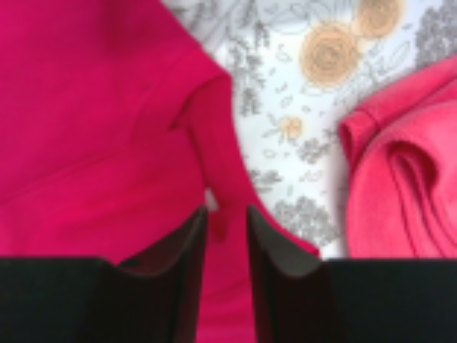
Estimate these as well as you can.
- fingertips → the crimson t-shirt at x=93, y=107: 10.0 cm
